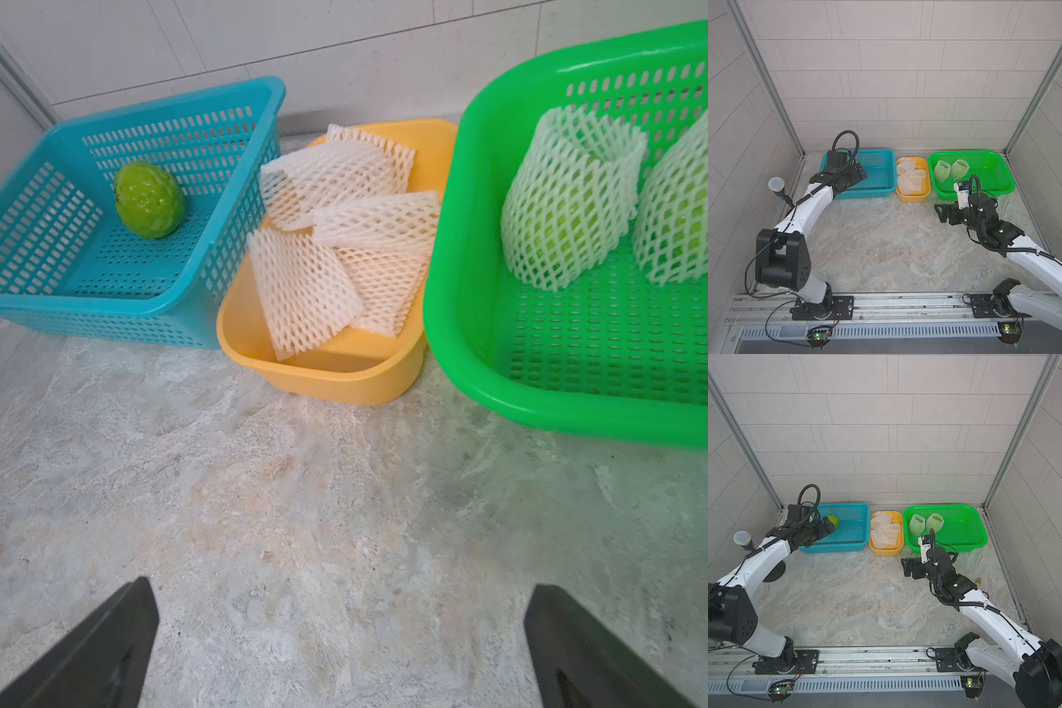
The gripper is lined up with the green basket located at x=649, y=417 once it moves 13 cm to the right and 0 cm up.
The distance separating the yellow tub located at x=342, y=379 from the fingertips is 17 cm.
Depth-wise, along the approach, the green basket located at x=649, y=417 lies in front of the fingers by 8 cm.
